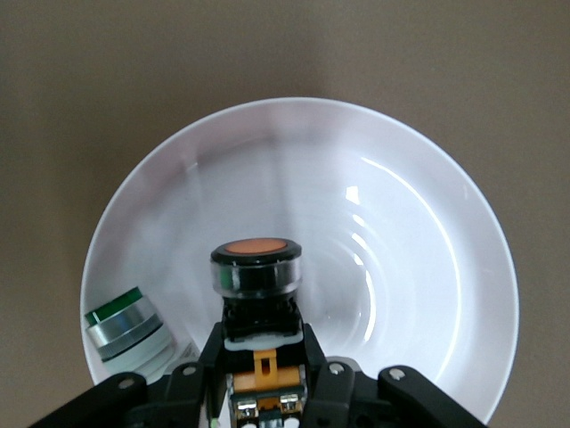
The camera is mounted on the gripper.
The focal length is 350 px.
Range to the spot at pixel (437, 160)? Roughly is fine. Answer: The depth is 6 inches.
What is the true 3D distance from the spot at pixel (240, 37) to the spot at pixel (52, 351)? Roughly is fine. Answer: It comes to 7 inches.
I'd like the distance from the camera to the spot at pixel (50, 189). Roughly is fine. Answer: Its depth is about 6 inches.
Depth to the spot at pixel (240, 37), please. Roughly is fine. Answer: The camera is 6 inches from the spot at pixel (240, 37).
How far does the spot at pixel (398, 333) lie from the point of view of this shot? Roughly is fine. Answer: Its depth is about 6 inches.
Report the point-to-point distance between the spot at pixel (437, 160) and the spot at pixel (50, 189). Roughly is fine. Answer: Roughly 7 inches in a straight line.
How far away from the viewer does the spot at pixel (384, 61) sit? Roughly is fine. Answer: Looks like 6 inches.
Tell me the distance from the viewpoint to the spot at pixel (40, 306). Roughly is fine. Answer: Estimated at 7 inches.
